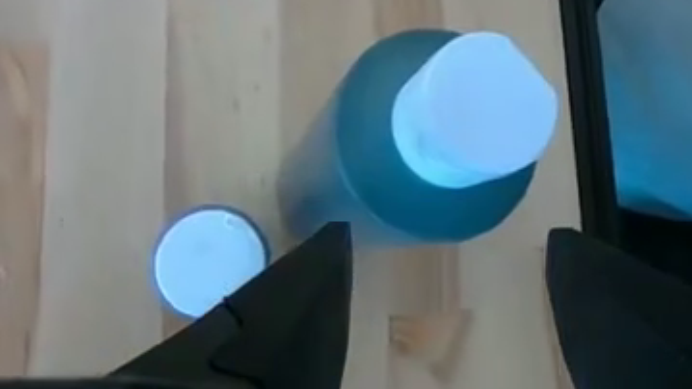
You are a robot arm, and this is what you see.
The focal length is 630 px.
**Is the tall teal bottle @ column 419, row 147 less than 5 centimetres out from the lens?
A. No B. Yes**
A.

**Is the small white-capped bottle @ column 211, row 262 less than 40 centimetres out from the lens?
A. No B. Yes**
B.

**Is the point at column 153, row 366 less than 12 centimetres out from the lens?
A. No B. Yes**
B.

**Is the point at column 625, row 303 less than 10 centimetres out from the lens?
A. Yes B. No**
A.

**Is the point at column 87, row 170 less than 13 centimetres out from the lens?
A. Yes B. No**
B.

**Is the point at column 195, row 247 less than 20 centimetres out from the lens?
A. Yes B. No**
A.

